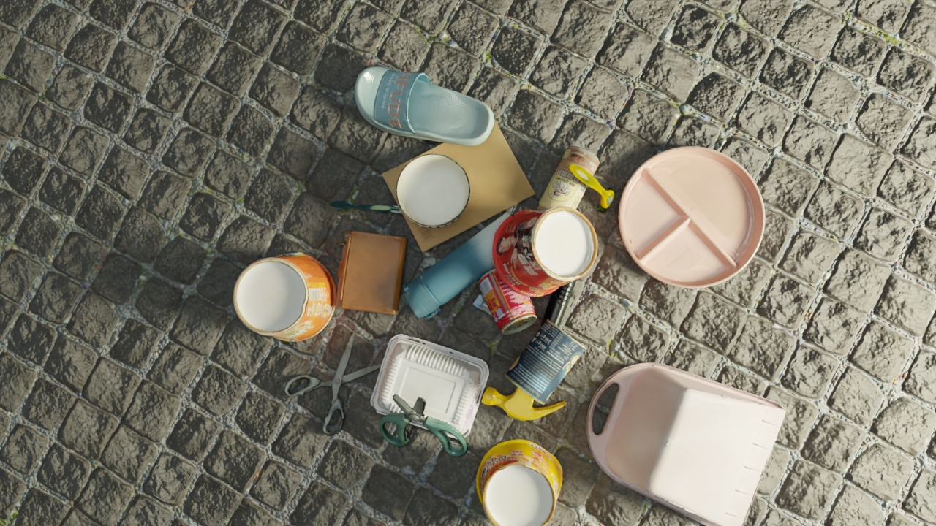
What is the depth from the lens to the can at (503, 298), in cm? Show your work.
Edge pixels: (490, 270), (523, 329)
Real size across the line of sight ~ 10.8 cm
Apparent size = sqrt((523 - 490)**2 + (329 - 270)**2) = 68 px
Focal length ~ 670 px
Depth = focal length * real size / apparent size = 670 * 10.8 / 68 = 106.4 cm
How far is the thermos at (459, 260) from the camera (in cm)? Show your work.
Edge pixels: (404, 298), (511, 213)
Real size across the line of sight ~ 22.1 cm
Apparent size = sqrt((511 - 404)**2 + (298 - 213)**2) = 137 px
Depth = focal length * real size / apparent size = 670 * 22.1 / 137 = 108.1 cm
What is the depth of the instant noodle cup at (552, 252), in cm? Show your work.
Edge pixels: (491, 250), (599, 250)
Real size across the line of sight ~ 16.0 cm
Apparent size = 599 - 491 = 108 px
Depth = focal length * real size / apparent size = 670 * 16.0 / 108 = 99.3 cm
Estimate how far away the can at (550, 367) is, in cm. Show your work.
Edge pixels: (566, 334), (524, 391)
Real size across the line of sight ~ 10.9 cm
Apparent size = sqrt((566 - 524)**2 + (391 - 334)**2) = 71 px
Depth = focal length * real size / apparent size = 670 * 10.9 / 71 = 102.9 cm
